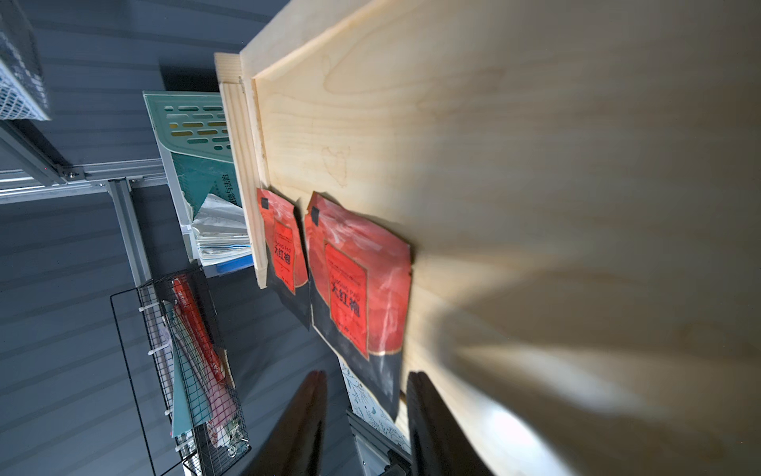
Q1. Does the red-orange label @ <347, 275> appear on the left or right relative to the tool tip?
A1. left

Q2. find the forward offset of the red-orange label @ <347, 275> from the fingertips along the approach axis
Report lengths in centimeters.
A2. about 4 cm

